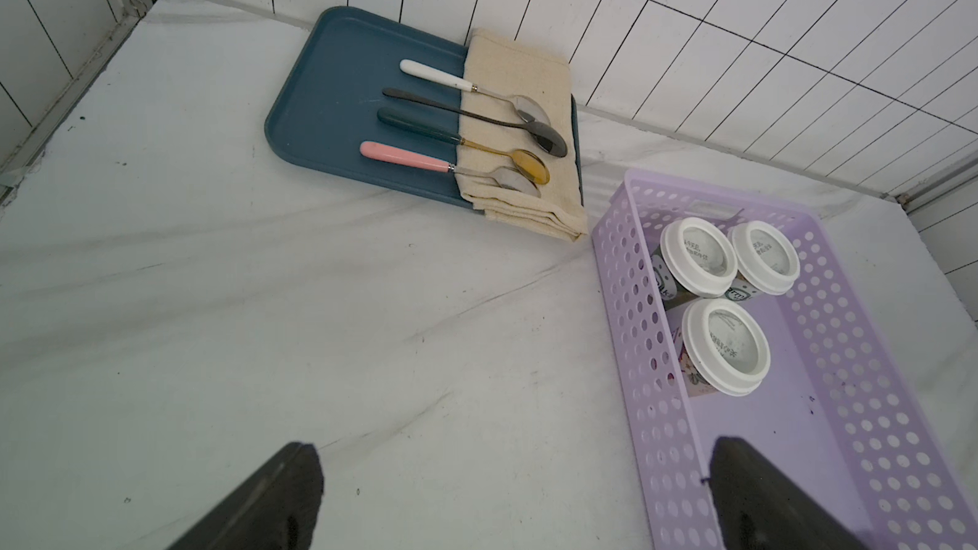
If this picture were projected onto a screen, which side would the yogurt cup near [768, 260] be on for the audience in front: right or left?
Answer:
right
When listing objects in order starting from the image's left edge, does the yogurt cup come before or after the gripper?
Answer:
after
